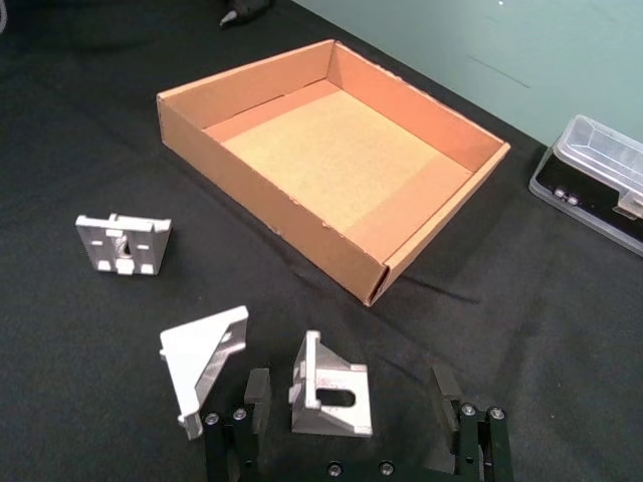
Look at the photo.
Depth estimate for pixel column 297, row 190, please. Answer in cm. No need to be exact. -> 30 centimetres
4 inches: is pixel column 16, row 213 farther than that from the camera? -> yep
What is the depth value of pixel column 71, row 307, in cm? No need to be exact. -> 20 centimetres
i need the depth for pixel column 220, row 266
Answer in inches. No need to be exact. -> 9 inches
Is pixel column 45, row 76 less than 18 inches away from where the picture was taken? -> yep
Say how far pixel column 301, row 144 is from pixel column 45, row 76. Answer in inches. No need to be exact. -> 8 inches
